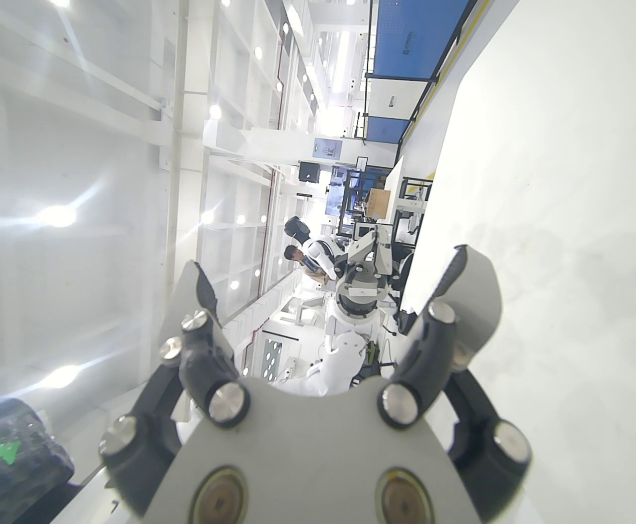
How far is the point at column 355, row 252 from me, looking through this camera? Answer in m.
0.312 metres.
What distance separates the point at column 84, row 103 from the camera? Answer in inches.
105.7 inches.
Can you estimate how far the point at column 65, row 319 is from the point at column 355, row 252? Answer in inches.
185.6 inches.
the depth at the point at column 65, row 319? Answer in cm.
309.3 centimetres.
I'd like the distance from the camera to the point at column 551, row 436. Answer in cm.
17.9 centimetres.
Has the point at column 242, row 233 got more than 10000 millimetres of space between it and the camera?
Nope.
